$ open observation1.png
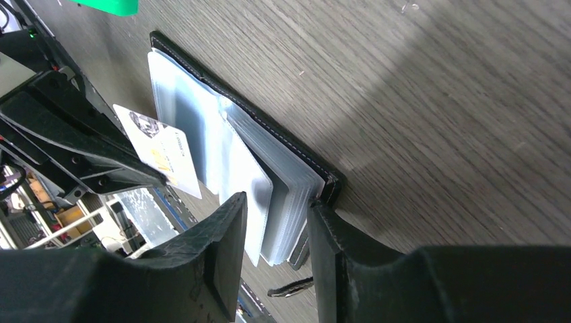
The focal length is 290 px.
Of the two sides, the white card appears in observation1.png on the left.
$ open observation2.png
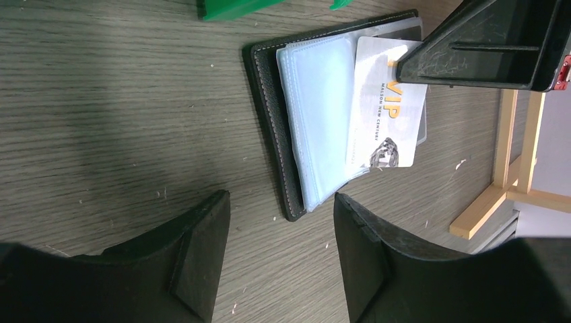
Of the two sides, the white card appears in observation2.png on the right.
